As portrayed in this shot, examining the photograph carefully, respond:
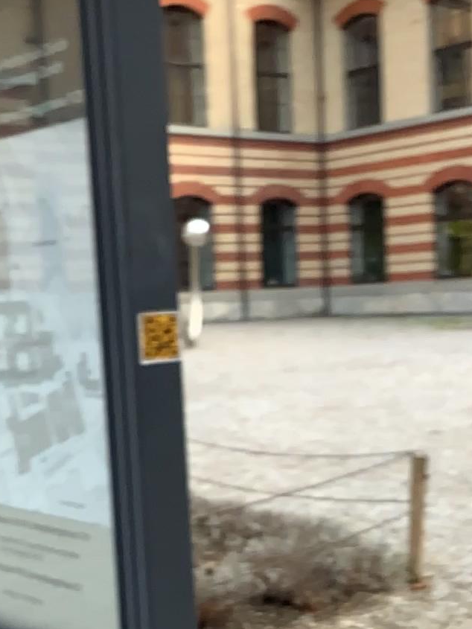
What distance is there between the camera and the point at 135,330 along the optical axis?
161 centimetres

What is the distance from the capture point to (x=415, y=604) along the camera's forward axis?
4.81 m

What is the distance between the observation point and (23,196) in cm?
187

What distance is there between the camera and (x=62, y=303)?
1.79 meters

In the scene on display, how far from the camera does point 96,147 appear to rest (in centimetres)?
159

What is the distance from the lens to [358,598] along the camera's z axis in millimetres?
4871

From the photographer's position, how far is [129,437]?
1.63 m

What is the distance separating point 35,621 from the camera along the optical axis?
1.91 m
